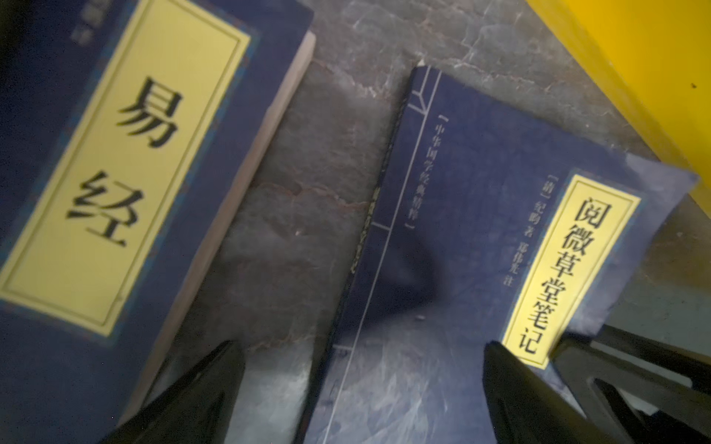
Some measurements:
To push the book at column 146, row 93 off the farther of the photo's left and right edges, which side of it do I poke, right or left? Left.
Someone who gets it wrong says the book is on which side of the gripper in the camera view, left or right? Right.
